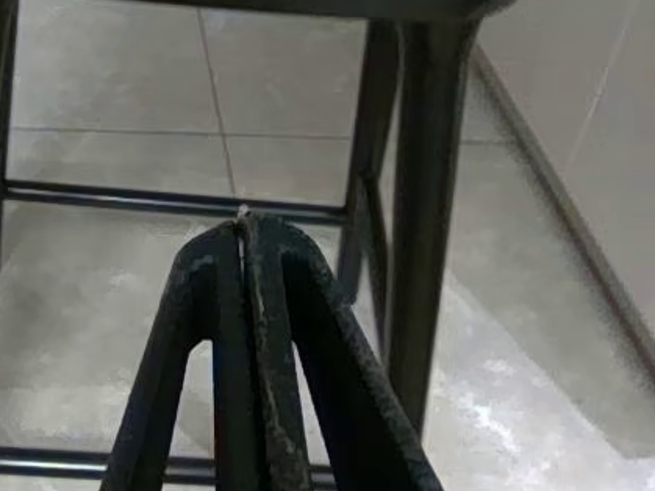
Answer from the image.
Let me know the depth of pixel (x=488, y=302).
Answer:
119.3 cm
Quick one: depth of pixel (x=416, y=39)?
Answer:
59.3 cm
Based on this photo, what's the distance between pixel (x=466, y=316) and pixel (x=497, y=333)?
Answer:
3.9 cm
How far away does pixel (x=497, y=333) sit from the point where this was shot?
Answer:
115.6 cm
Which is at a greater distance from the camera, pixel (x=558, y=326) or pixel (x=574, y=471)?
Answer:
pixel (x=558, y=326)
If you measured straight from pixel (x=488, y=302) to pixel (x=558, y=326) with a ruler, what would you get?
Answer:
8.0 cm
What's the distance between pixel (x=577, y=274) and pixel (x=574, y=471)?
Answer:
31.2 cm
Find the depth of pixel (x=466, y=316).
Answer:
116.7 cm
